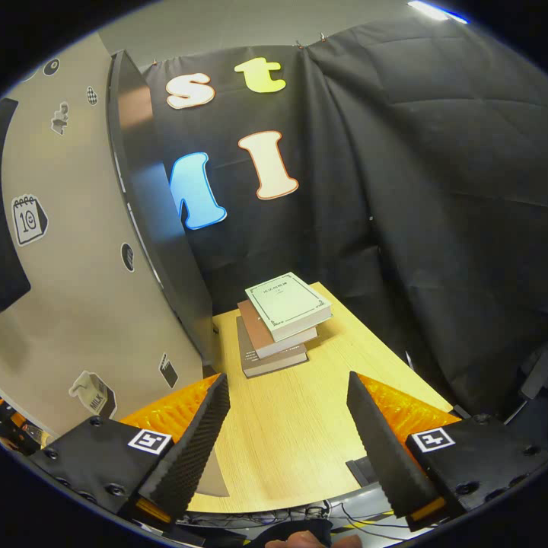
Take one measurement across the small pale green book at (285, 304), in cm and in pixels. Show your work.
Actual size ~ 13.1 cm
Opposite edges: (260, 316), (315, 292)
Size in pixels = sqrt((315 - 260)**2 + (316 - 292)**2) = 60 px
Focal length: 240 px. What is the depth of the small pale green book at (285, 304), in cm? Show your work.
Distance = focal length * actual size / size in pixels = 240 * 13.1 / 60 = 52.4 cm
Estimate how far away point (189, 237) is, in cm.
61.2
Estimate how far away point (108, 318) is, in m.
0.169
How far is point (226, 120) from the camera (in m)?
0.583
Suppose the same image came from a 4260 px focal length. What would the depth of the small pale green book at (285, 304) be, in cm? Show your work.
Distance = focal length * actual size / size in pixels = 4260 * 13.1 / 60 = 930.1 cm
